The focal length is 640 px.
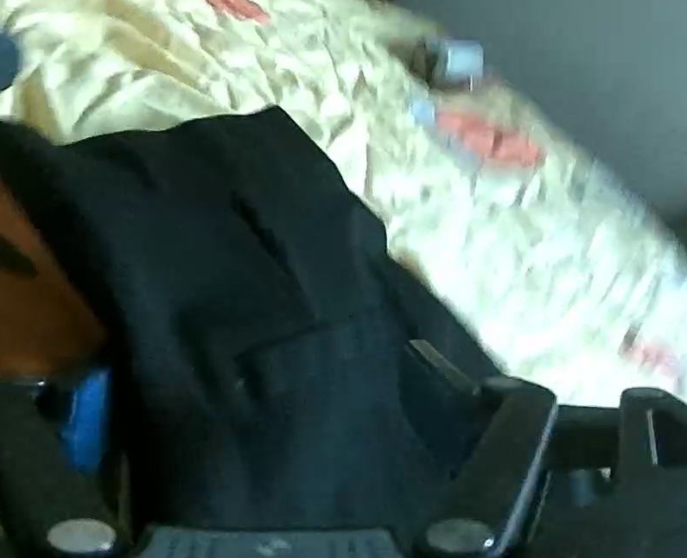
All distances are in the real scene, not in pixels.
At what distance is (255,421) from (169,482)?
0.039m

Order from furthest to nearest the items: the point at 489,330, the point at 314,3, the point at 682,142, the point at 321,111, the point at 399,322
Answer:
1. the point at 682,142
2. the point at 314,3
3. the point at 321,111
4. the point at 489,330
5. the point at 399,322

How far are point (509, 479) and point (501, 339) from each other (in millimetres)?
266

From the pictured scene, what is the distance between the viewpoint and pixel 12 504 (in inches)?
2.42

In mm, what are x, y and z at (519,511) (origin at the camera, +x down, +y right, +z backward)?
(26, 20, -67)

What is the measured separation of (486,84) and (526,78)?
0.535 metres

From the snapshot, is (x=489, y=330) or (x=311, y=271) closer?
(x=311, y=271)

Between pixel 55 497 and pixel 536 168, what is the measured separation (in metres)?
0.602

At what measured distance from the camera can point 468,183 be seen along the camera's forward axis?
465 millimetres

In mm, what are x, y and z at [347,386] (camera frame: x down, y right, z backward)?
(33, 2, -197)

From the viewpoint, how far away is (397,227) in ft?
1.144

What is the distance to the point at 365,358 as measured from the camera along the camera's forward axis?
0.688 feet

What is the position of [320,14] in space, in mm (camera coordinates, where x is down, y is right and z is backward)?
(-236, -18, -542)

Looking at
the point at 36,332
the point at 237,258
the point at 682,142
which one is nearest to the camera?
the point at 36,332

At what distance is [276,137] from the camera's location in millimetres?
264

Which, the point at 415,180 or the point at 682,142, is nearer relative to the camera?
the point at 415,180

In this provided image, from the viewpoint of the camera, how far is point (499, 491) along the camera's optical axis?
0.070 meters

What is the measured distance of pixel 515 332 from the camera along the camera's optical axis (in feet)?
1.138

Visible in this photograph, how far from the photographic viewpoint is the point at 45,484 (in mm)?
65

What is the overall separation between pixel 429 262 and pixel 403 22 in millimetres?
504

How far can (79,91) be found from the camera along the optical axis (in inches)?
9.77

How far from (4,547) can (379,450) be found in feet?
0.493

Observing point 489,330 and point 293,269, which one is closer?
point 293,269
